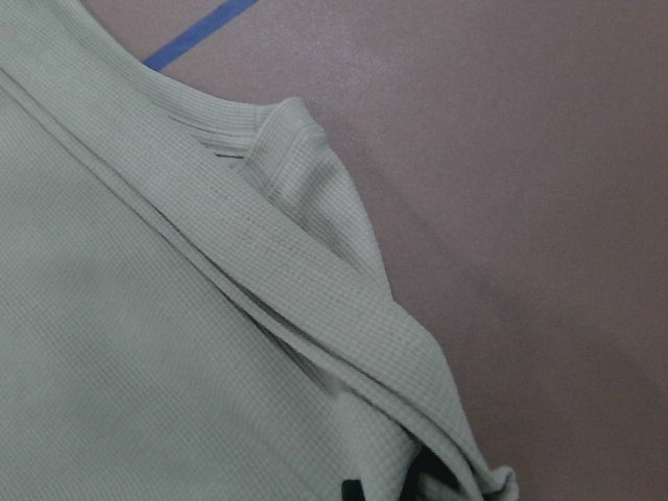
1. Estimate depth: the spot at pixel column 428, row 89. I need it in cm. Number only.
21.1
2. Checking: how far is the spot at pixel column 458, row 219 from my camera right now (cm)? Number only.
19.9
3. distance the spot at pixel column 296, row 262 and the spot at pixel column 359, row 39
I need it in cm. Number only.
11.0
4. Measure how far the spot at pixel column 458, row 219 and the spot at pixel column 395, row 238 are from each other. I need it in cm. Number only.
2.7
